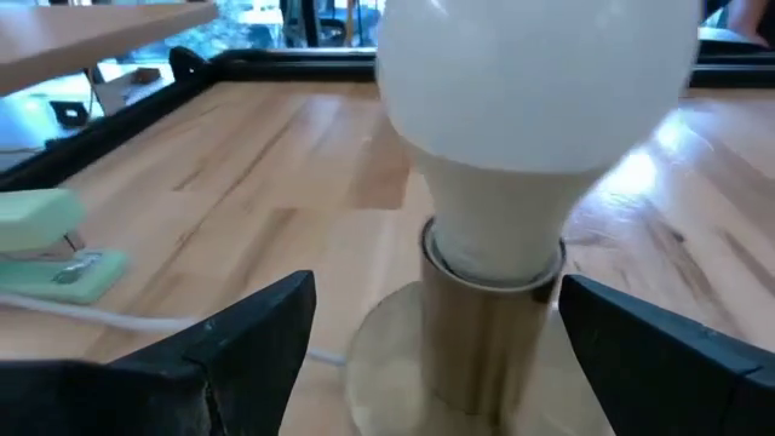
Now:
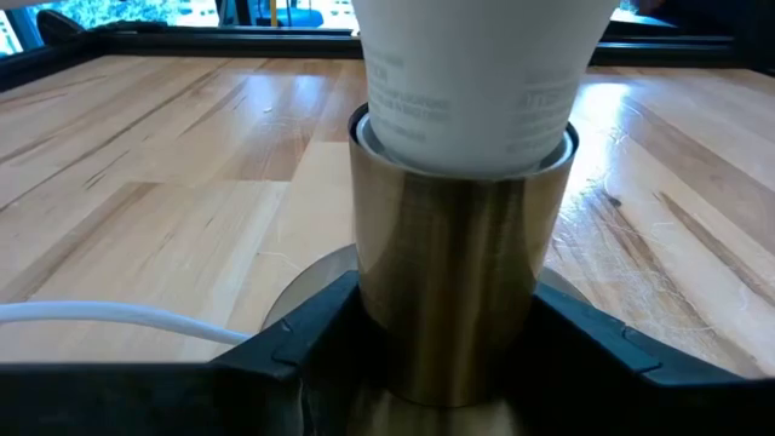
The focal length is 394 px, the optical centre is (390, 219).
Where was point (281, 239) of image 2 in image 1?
[402, 261]
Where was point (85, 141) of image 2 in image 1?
[231, 169]
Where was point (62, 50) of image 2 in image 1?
[191, 83]
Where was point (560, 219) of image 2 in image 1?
[628, 253]
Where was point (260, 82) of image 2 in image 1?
[354, 109]
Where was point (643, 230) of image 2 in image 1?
[703, 266]
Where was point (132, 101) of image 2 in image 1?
[254, 130]
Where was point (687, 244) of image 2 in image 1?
[743, 280]
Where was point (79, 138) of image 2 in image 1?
[225, 167]
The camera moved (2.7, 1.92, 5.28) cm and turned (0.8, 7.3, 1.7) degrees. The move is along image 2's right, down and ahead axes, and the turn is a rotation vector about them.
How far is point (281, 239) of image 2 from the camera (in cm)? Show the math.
In image 1: (402, 261)
Lens distortion: small
Corrected for the turn = (402, 261) rotated by (-0.8, -7.3, -1.7) degrees = (353, 267)
Disparity in x = 353 - 281 = 72 px
Pixels from centre = 353 - 390 = -37 px
Depth = (focal length · move right - pixels from centre · move ahead) / disparity = (394 · 2.7 - (-37) · 5.28) / 72 = (1063.8 - (-195.36)) / 72 = 1259.16 / 72 = 17.5 cm
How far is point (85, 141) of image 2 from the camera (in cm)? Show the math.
In image 1: (231, 169)
Lens distortion: small
Corrected for the turn = (231, 169) rotated by (-0.8, -7.3, -1.7) degrees = (168, 177)
Disparity in x = 168 - 85 = 83 px
Pixels from centre = 168 - 390 = -222 px
Depth = (focal length · move right - pixels from centre · move ahead) / disparity = (394 · 2.7 - (-222) · 5.28) / 83 = (1063.8 - (-1172.16)) / 83 = 2235.96 / 83 = 26.9 cm
